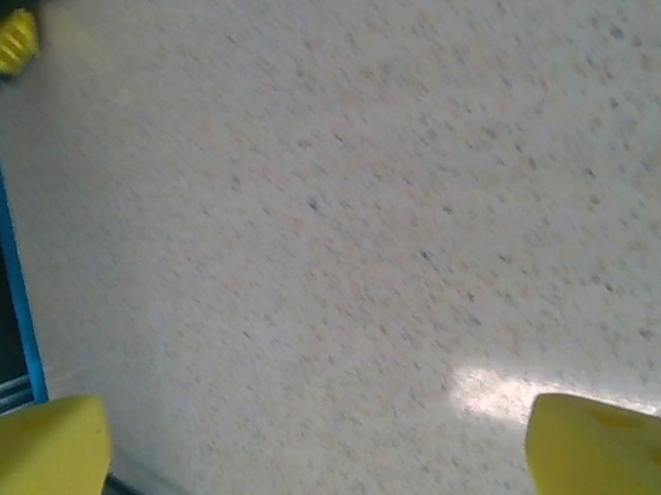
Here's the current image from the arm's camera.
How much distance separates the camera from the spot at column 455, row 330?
I'd say 10.7 inches.

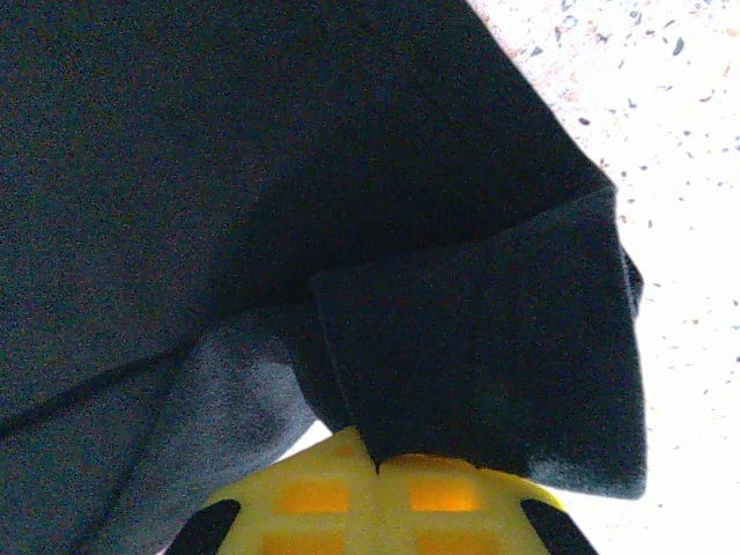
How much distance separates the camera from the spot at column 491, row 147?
I'd say 5.0 inches.

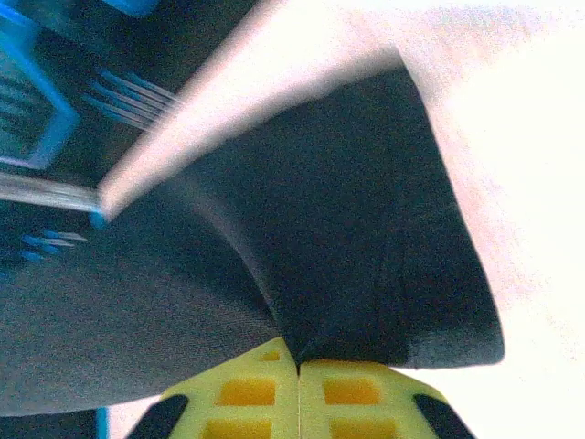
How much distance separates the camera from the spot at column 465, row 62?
I'd say 12.5 inches.

